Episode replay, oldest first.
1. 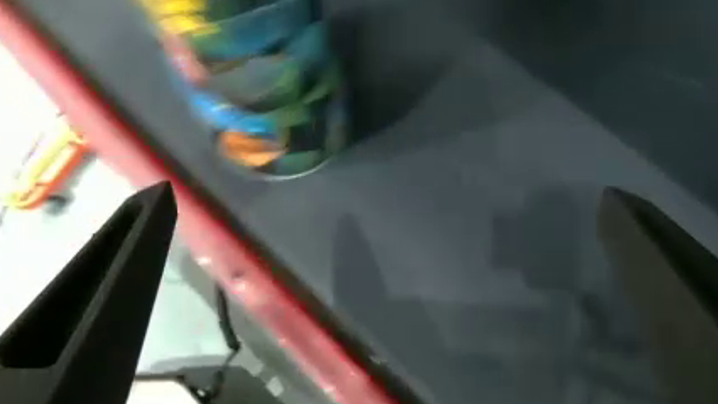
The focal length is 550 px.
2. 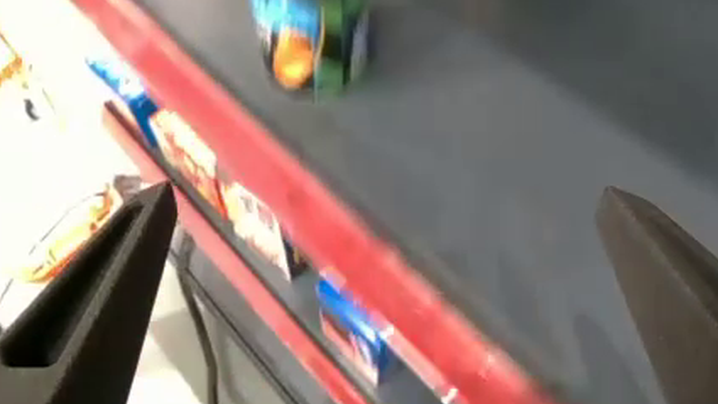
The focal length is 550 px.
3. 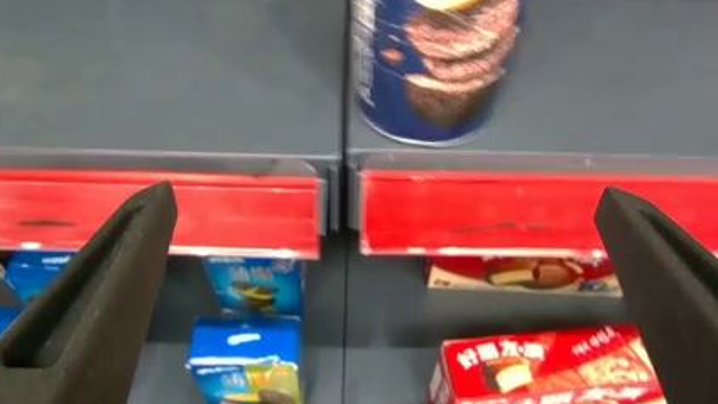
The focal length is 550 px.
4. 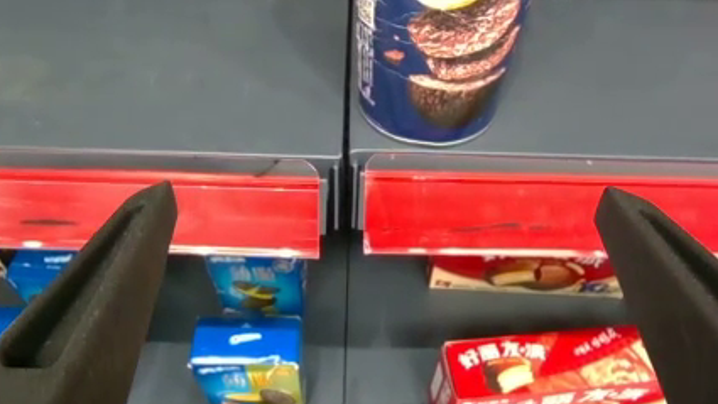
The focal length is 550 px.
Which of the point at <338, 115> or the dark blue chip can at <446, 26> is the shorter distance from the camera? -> the dark blue chip can at <446, 26>
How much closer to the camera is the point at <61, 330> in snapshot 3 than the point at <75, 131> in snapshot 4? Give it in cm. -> 18.2 cm
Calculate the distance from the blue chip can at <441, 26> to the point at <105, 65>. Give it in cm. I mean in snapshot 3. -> 18.3 cm
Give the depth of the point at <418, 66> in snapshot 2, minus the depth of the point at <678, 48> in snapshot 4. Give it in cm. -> 5.7 cm
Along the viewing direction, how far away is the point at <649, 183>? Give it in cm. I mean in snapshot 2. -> 30.4 cm
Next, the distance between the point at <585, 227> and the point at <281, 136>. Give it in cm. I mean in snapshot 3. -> 15.0 cm
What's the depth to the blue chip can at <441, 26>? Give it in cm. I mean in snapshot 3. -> 21.4 cm
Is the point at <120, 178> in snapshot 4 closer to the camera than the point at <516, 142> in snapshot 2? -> yes
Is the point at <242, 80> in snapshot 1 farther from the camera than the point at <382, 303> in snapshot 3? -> no
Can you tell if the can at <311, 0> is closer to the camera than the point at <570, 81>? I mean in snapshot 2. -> yes
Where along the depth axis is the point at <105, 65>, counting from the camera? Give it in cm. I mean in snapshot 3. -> 29.2 cm
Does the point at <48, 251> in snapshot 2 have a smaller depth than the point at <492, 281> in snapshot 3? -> no
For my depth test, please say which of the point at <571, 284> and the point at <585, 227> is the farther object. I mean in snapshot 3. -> the point at <571, 284>
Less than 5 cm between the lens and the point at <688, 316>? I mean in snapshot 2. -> no
